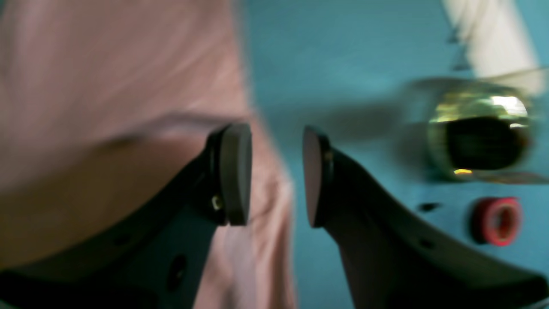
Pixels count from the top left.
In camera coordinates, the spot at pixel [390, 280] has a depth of 5.9 centimetres.
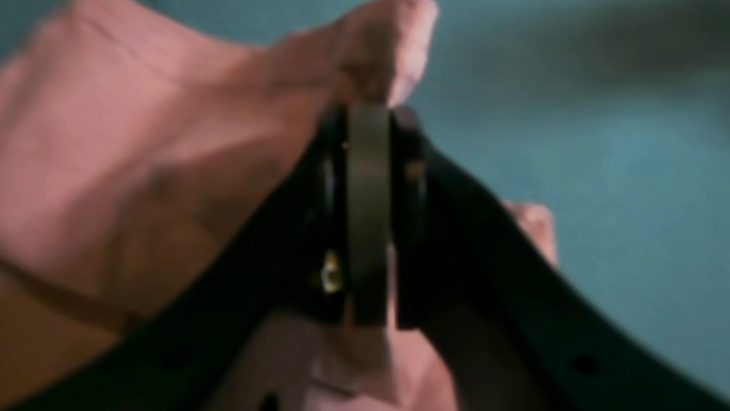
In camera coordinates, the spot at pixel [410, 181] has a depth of 9.1 centimetres.
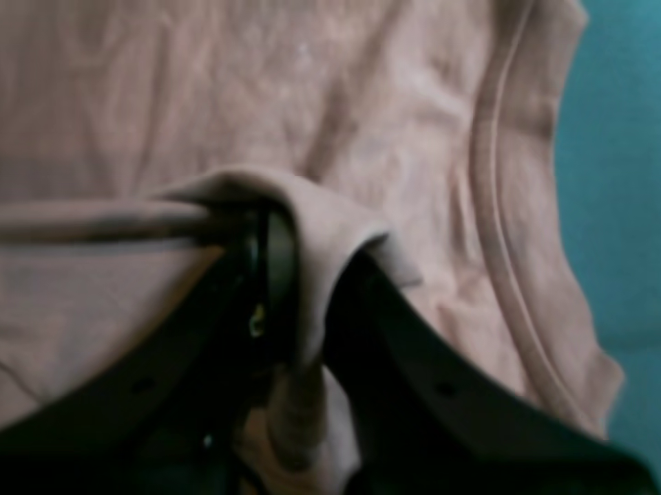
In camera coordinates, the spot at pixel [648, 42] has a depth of 16.0 centimetres.
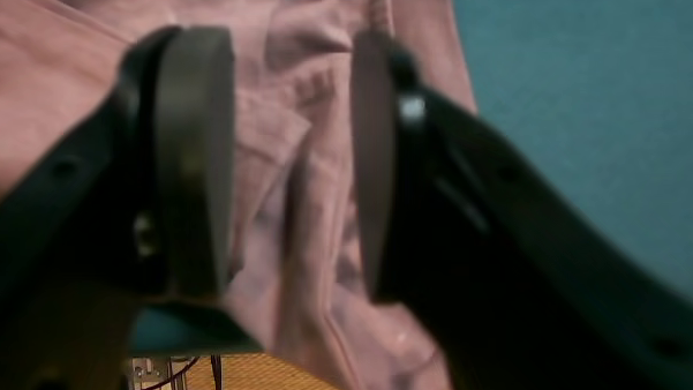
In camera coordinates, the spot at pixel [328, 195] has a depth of 19.1 centimetres.
